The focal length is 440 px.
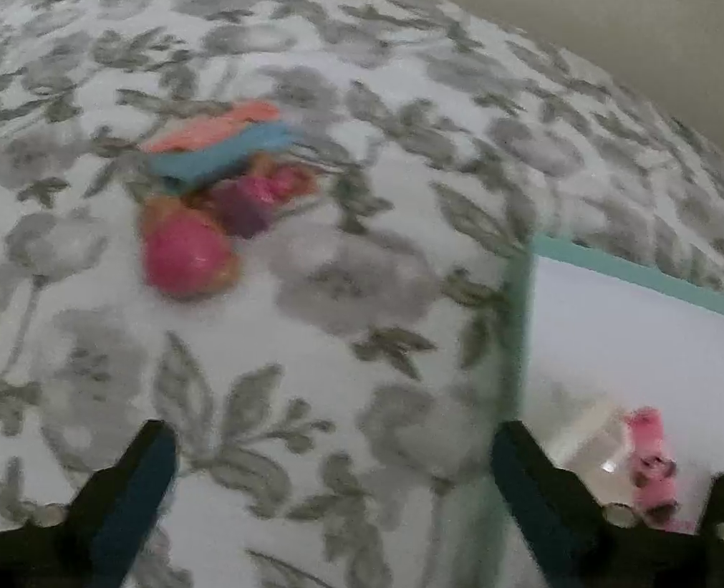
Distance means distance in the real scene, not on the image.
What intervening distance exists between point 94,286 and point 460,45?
0.31 m

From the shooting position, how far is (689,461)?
0.19m

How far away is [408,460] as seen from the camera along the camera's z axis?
0.583ft

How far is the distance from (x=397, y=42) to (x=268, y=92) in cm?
11.3

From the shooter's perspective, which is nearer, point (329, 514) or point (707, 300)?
point (329, 514)

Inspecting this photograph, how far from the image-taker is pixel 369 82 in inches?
10.47

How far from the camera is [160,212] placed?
17.0 cm

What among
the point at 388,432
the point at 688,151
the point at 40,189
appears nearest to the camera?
the point at 388,432

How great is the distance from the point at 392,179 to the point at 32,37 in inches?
13.99

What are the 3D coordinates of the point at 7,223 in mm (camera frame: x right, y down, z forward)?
(-202, -43, 190)

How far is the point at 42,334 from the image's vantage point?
17.2cm

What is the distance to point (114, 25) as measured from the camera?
272mm

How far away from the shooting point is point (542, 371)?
0.20 m

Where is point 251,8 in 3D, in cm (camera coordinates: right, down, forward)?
(-8.4, -23.0, 29.1)

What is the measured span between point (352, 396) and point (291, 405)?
0.03m

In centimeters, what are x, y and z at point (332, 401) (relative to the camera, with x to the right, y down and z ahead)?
(-1.2, 4.6, 18.4)

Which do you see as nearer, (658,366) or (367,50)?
(658,366)

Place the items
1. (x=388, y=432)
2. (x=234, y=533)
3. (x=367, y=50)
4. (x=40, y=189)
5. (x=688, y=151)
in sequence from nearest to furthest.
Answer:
(x=234, y=533) → (x=388, y=432) → (x=40, y=189) → (x=367, y=50) → (x=688, y=151)

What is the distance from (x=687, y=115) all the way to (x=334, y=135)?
413 millimetres

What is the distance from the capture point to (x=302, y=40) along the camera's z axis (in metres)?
0.28

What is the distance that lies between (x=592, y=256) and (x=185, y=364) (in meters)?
0.20

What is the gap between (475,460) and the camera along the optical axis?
7.15 inches

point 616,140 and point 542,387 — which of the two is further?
point 616,140
